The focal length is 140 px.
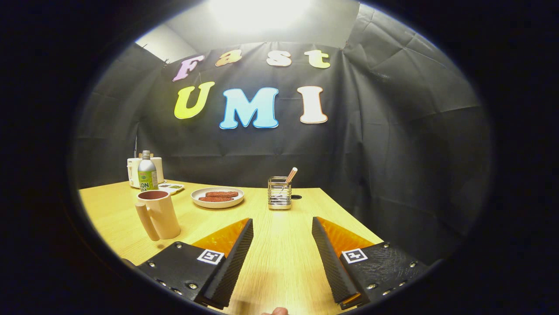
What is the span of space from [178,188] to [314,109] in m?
0.86

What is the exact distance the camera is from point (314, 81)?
2.566 feet

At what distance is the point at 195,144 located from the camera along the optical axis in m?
0.74

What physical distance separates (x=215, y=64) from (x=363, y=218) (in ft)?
4.95

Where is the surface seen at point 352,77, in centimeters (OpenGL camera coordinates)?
(45.3, 64.6, -69.6)

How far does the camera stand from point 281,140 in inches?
30.48

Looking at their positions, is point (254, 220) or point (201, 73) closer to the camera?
point (254, 220)

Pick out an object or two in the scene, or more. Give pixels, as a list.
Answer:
- cup (158, 214)
- bottle (147, 172)

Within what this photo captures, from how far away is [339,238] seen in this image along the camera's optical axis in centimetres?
9.7

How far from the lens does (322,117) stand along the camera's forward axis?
0.78 metres

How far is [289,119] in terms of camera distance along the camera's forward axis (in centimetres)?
77.6

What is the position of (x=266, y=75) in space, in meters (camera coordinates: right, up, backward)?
(-0.108, 0.655, -0.767)

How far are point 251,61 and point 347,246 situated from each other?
1161 millimetres

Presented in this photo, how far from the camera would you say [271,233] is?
272 millimetres

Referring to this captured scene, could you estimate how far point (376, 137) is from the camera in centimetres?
55.7

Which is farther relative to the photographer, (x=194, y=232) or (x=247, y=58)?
(x=247, y=58)

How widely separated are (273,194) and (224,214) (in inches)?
6.41

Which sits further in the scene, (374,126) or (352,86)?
(352,86)
